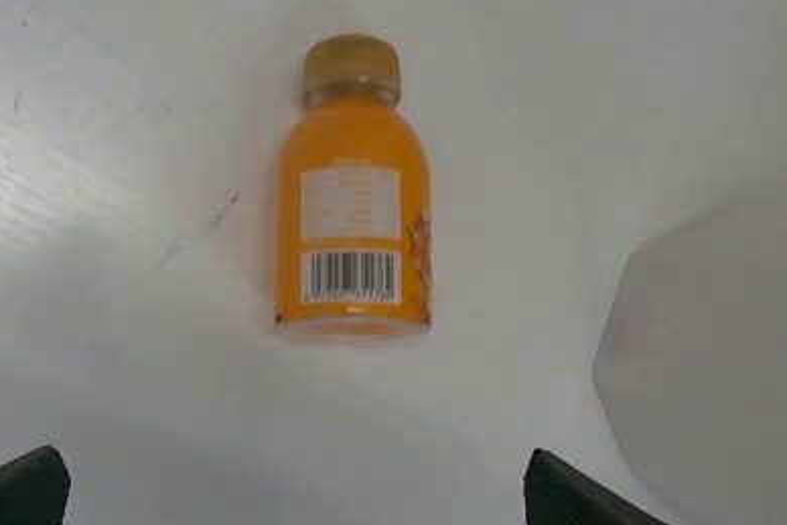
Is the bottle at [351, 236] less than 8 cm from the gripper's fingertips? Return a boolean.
false
